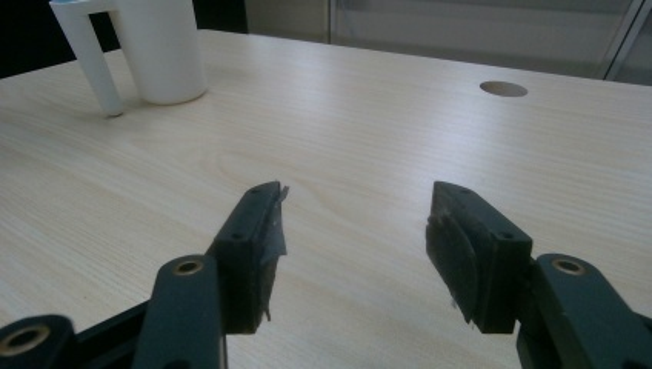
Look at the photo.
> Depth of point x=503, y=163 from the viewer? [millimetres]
250
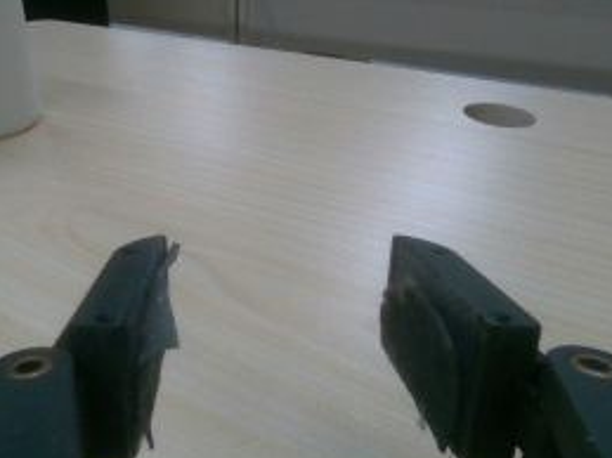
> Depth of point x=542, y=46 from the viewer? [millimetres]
1517
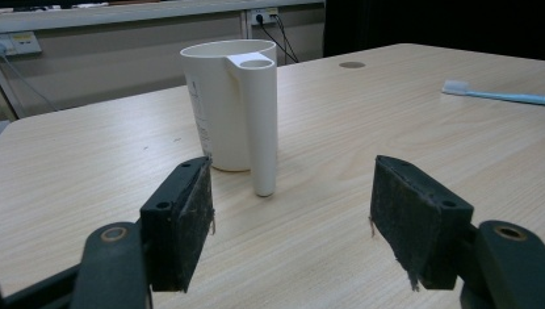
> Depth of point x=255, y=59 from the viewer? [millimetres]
182
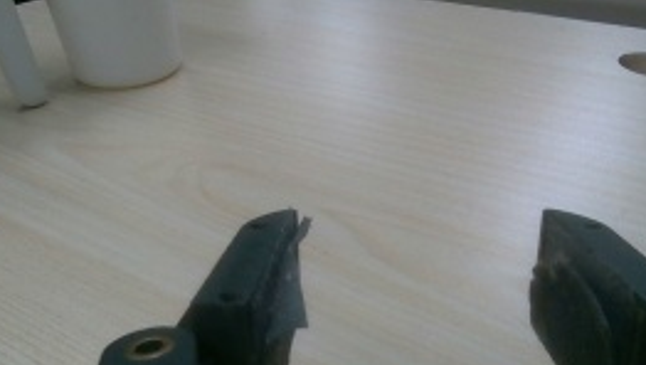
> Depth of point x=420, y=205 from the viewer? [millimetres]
235
